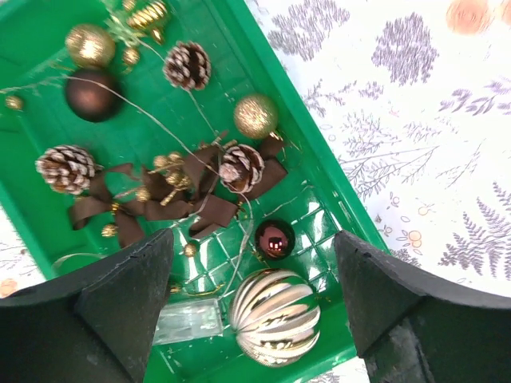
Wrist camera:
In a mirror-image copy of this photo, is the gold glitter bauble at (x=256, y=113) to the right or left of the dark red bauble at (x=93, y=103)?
Left
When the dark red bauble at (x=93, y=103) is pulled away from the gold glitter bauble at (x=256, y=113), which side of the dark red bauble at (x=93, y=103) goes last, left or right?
Right
